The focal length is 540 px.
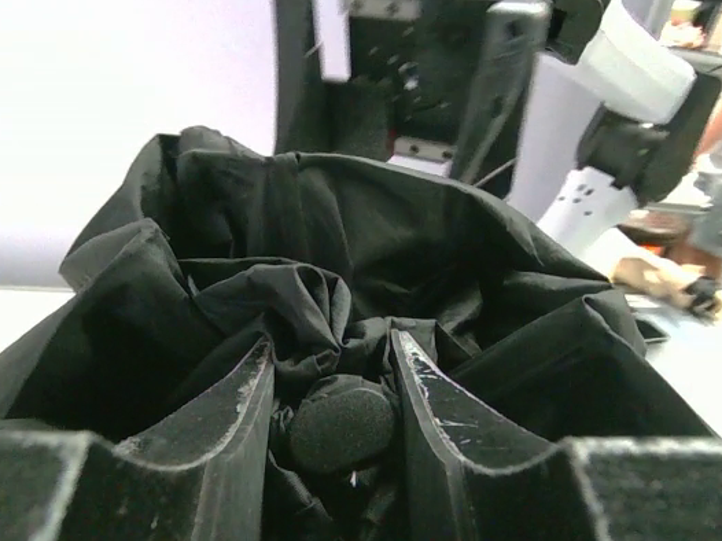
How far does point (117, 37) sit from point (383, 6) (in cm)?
52.1

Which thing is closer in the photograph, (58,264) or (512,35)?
(512,35)

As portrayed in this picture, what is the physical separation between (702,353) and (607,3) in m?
0.684

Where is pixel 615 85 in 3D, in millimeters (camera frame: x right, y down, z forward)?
(215, -156, 458)

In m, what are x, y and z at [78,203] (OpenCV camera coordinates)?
(-0.409, -0.096, 0.762)

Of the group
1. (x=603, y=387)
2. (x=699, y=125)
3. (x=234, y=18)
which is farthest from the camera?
(x=234, y=18)

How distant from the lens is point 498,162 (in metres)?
0.283

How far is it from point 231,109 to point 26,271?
16.02 inches

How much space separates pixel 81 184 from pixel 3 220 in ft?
0.431

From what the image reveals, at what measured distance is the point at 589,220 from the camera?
0.545 meters

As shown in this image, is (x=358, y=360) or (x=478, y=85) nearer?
(x=358, y=360)

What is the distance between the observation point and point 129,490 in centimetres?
3.1

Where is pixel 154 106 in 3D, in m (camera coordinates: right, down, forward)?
(-0.278, -0.220, 0.712)

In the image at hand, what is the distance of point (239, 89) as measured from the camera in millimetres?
717

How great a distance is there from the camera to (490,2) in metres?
0.250

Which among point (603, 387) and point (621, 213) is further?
point (621, 213)

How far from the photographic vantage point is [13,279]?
804 mm

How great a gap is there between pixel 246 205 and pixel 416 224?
0.192 ft

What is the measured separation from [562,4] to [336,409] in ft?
1.126

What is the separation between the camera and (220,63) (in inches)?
27.43

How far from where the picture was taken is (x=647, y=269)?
0.972 meters

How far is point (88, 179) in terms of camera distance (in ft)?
2.453

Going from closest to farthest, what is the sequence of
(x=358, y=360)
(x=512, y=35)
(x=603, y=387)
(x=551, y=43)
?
(x=358, y=360) < (x=603, y=387) < (x=512, y=35) < (x=551, y=43)
